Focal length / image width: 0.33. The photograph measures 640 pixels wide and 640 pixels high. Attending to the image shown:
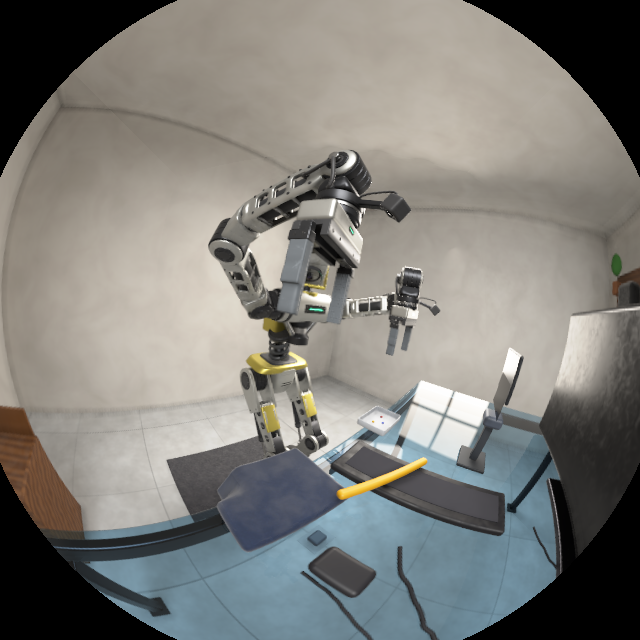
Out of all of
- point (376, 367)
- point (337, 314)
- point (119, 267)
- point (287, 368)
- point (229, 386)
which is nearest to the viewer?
point (337, 314)

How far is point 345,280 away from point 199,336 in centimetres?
171.8

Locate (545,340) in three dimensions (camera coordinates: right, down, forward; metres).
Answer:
(2.261, 0.206, 1.235)

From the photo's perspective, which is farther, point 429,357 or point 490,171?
point 429,357

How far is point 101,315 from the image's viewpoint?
3.119 feet

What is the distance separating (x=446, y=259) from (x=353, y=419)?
78.93 inches

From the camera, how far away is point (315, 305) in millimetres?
811

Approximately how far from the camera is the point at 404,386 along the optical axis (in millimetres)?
2323

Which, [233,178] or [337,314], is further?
[233,178]

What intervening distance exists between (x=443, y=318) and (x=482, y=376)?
2.576ft

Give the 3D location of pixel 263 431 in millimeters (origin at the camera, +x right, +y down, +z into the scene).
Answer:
(-246, 486, 811)

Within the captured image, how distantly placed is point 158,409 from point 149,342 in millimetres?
618

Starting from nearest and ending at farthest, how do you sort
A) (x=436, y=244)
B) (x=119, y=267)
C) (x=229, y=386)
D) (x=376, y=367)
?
(x=119, y=267) < (x=229, y=386) < (x=436, y=244) < (x=376, y=367)

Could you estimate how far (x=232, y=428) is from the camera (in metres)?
1.48

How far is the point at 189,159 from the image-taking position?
114.1 cm

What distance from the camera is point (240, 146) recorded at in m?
1.41

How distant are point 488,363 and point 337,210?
2348 mm

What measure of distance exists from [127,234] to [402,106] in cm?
206.5

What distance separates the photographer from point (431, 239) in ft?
6.94

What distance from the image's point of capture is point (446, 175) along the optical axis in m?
1.36

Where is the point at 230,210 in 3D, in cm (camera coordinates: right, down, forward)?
(-78.7, -96.3, 157.0)

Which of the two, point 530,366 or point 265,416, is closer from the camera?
point 265,416

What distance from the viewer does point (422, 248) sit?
2.20 m
